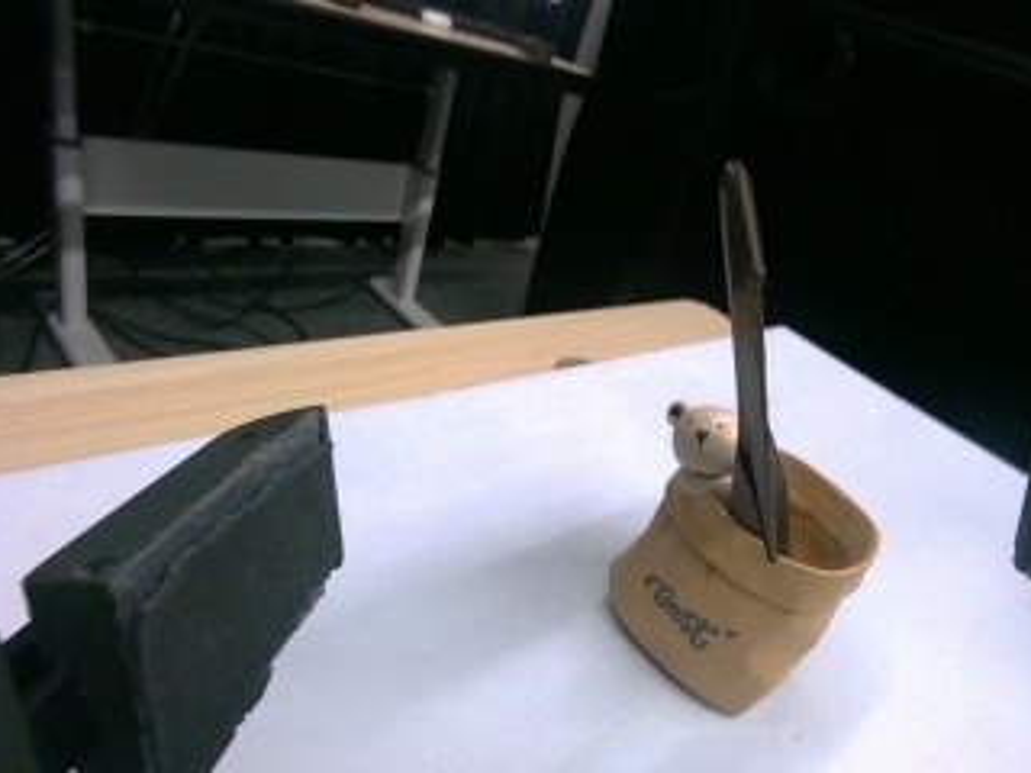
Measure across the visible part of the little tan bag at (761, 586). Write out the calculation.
True size: about 7.4 cm
Endpoints: (657, 510), (823, 632)
Size in pixels = sqrt((823 - 657)^2 + (632 - 510)^2) = 206 px
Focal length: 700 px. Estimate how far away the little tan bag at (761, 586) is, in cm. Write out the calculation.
Distance = focal length * true size / size in pixels = 700 * 7.4 / 206 = 25.1 cm
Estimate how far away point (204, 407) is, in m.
0.347
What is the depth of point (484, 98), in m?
2.137
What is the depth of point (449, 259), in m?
2.351
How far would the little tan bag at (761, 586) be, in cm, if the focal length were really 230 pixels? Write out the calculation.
Distance = focal length * true size / size in pixels = 230 * 7.4 / 206 = 8.3 cm
